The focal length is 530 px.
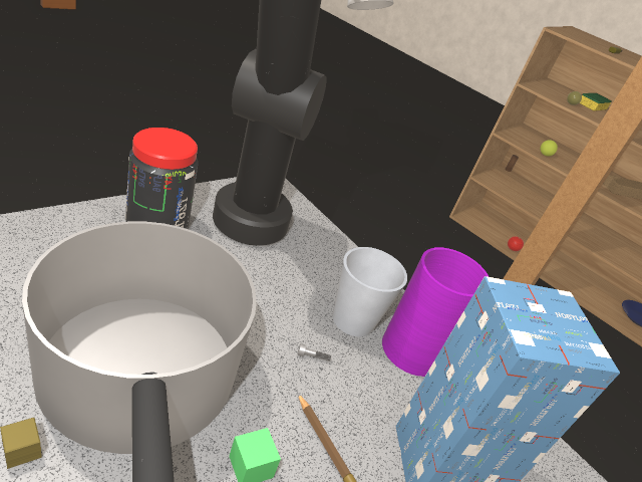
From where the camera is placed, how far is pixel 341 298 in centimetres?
54.7

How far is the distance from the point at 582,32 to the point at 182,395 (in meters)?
1.991

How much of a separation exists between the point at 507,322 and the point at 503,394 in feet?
0.151

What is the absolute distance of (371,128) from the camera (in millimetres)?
2701

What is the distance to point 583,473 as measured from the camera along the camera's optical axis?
0.503 m

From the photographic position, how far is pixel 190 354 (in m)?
0.485

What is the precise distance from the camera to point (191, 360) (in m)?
0.480

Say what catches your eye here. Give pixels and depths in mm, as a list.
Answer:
- jar (162, 177): 548 mm
- cube (21, 442): 368 mm
- pencil (326, 441): 447 mm
- cup (361, 298): 526 mm

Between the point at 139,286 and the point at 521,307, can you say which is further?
the point at 139,286

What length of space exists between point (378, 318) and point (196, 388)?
0.230 meters

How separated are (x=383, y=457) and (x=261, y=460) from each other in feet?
0.389

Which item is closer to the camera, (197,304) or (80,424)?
(80,424)

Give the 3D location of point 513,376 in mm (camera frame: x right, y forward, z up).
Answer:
(120, 332, -84)

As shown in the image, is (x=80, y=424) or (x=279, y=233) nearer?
(x=80, y=424)

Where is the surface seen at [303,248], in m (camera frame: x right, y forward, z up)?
(-0.022, 0.663, -0.009)

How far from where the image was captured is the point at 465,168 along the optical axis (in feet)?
8.589

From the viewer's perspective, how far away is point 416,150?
263.2cm

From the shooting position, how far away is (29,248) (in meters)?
0.541
